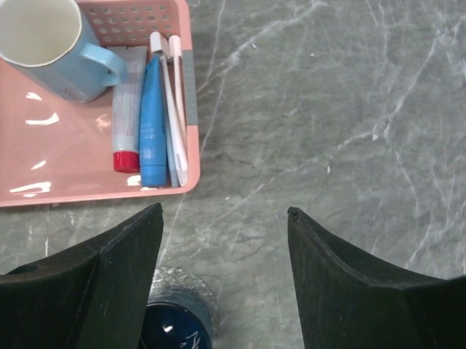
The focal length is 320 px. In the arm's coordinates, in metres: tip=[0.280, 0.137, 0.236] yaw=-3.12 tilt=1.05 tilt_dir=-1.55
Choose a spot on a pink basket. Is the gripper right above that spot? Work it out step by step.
Pink basket: at (16, 150)
Going straight down, the gripper lands at: (231, 223)
Error right in the picture ≈ -0.258 m
Error up in the picture ≈ 0.084 m
Picture right, in the arm's axes = (cos(yaw), sin(yaw)) = (cos(-3.12), sin(-3.12)) = (-1.000, -0.022)
Picture up, in the arm's axes = (-sin(yaw), cos(yaw)) = (0.022, -1.000)
Move = error right × picture right + error up × picture up = -0.258 × (-1.000, -0.022) + 0.084 × (0.022, -1.000) = (0.260, -0.078) m
Goal = tip + move = (0.280, 0.137) + (0.260, -0.078) = (0.540, 0.059) m
Length of the move = √(0.260² + (-0.078)²) = 0.271 m
Lined up (within 0.02 m)? 0.271 ≥ 0.02, so no
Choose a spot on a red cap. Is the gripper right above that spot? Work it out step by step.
Red cap: at (125, 158)
Going straight down, the gripper lands at: (231, 223)
Error right in the picture ≈ -0.117 m
Error up in the picture ≈ 0.070 m
Picture right, in the arm's axes = (cos(yaw), sin(yaw)) = (cos(-3.12), sin(-3.12)) = (-1.000, -0.022)
Picture up, in the arm's axes = (-sin(yaw), cos(yaw)) = (0.022, -1.000)
Move = error right × picture right + error up × picture up = -0.117 × (-1.000, -0.022) + 0.070 × (0.022, -1.000) = (0.119, -0.067) m
Goal = tip + move = (0.280, 0.137) + (0.119, -0.067) = (0.399, 0.070) m
Length of the move = √(0.119² + (-0.067)²) = 0.137 m
Lined up (within 0.02 m)? 0.137 ≥ 0.02, so no
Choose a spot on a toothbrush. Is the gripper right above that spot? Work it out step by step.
Toothbrush: at (159, 45)
Going straight down, the gripper lands at: (231, 223)
Error right in the picture ≈ -0.083 m
Error up in the picture ≈ 0.200 m
Picture right, in the arm's axes = (cos(yaw), sin(yaw)) = (cos(-3.12), sin(-3.12)) = (-1.000, -0.022)
Picture up, in the arm's axes = (-sin(yaw), cos(yaw)) = (0.022, -1.000)
Move = error right × picture right + error up × picture up = -0.083 × (-1.000, -0.022) + 0.200 × (0.022, -1.000) = (0.087, -0.198) m
Goal = tip + move = (0.280, 0.137) + (0.087, -0.198) = (0.367, -0.061) m
Length of the move = √(0.087² + (-0.198)²) = 0.216 m
Lined up (within 0.02 m)? 0.216 ≥ 0.02, so no
